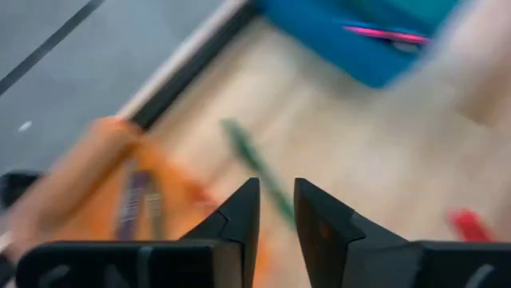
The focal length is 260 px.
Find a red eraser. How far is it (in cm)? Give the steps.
Pixel: (473, 231)
Opposite edges: (460, 236), (481, 220)
Apparent span = sqrt((481 - 460)**2 + (236 - 220)**2) = 26 px
Actual span ~ 2.5 cm
Distance = focal length * actual span / apparent span = 260 * 2.5 / 26 = 25.0 cm
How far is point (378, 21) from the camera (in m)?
0.299
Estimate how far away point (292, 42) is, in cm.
30.2
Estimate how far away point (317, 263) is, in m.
0.075
